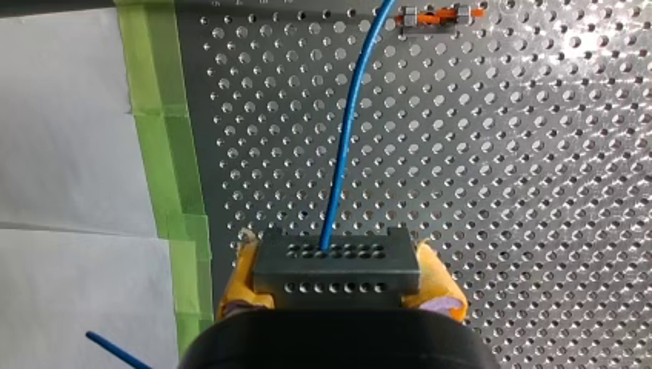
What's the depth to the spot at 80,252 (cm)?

46.9cm.

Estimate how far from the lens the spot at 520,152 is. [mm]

387mm.

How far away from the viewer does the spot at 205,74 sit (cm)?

39.3cm.

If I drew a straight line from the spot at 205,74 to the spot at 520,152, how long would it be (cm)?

27.3cm.

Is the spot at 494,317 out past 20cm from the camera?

Yes.

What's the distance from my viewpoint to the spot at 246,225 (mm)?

435mm.

